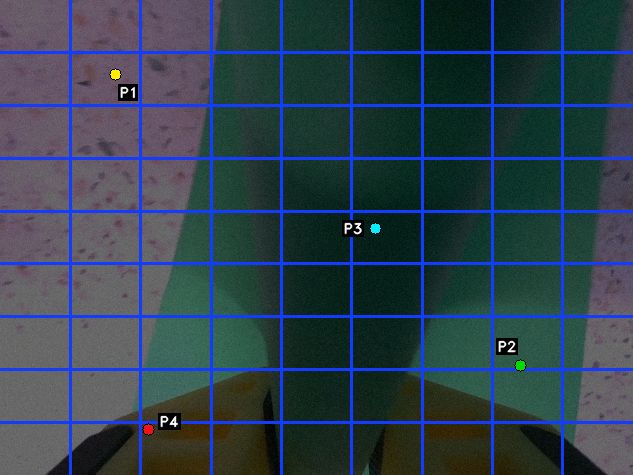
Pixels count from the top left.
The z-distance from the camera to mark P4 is 61mm.
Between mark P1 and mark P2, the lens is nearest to mark P1.
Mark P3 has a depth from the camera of 46mm.
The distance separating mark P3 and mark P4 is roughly 49mm.
